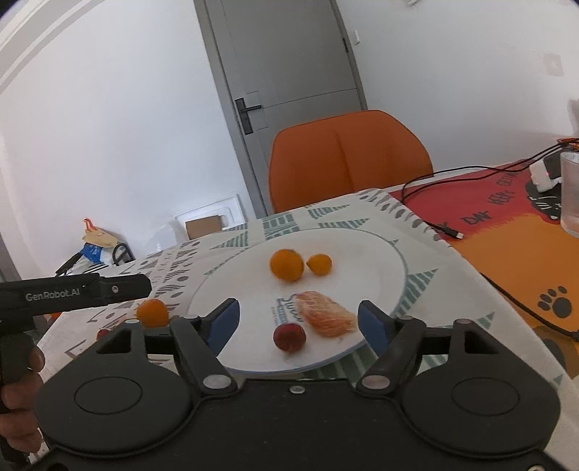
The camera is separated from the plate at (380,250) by 255 mm.
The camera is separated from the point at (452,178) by 484 mm.
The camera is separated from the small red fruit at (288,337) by 193 mm.
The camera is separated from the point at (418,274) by 251 mm.
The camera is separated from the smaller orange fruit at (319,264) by 284 mm.
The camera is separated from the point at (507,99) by 512 mm.
